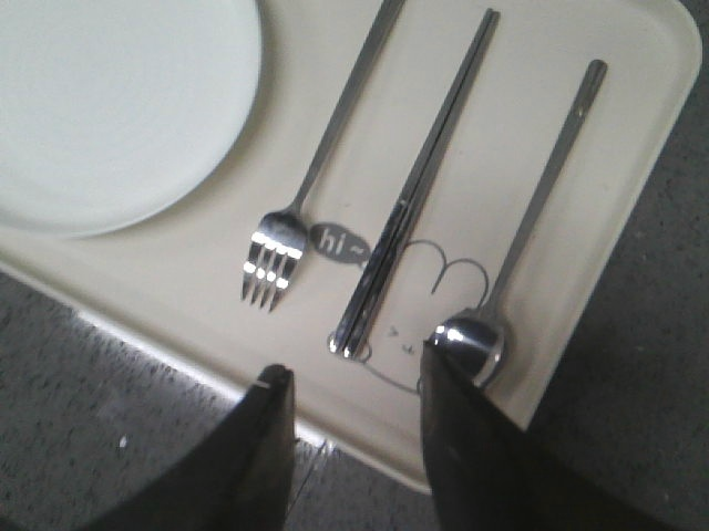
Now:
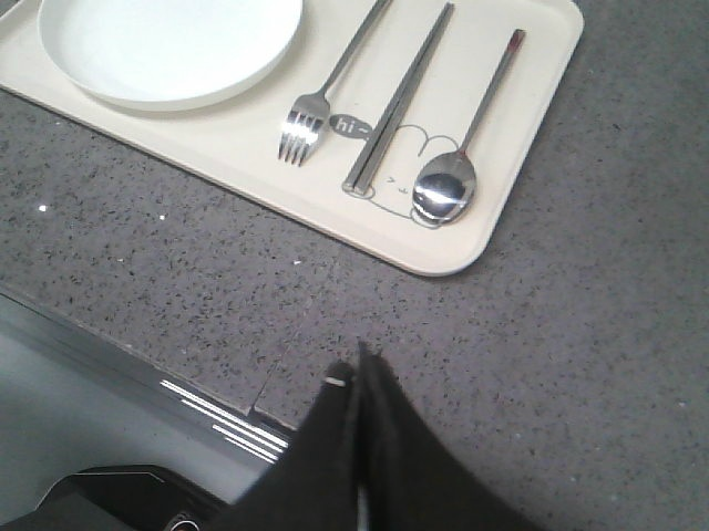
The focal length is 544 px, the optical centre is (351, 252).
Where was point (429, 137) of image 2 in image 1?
[448, 262]
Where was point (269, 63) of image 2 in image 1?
[223, 154]
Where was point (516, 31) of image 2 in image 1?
[593, 64]
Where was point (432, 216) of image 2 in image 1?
hidden
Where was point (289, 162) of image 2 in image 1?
[257, 304]
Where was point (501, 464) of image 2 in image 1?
out of view
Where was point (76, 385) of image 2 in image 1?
hidden
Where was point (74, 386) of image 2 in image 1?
hidden
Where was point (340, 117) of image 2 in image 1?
[325, 228]
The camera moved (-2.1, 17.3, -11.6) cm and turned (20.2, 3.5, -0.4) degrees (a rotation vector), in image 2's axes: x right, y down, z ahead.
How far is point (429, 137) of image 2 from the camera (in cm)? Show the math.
Match in image 1: (448, 262)
Lens distortion: small
Corrected for the turn = (448, 262) rotated by (-20.2, -3.5, 0.4) degrees = (419, 463)
Shift in y = 463 − 137 = 326 px
Pixels from centre = 463 − 252 = 211 px
Depth = (focal length × move down − pixels from centre × move ahead) / shift = (544 × 17.3 − 211 × (-11.6)) / 326 = (9411.2 − (-2447.6)) / 326 = 11858.8 / 326 = 36.4 cm
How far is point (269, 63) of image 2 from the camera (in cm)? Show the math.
Match in image 1: (223, 154)
Lens distortion: small
Corrected for the turn = (223, 154) rotated by (-20.2, -3.5, 0.4) degrees = (187, 347)
Shift in y = 347 − 63 = 284 px
Pixels from centre = 347 − 252 = 95 px
Depth = (focal length × move down − pixels from centre × move ahead) / shift = (544 × 17.3 − 95 × (-11.6)) / 284 = (9411.2 − (-1102)) / 284 = 10513.2 / 284 = 37.0 cm
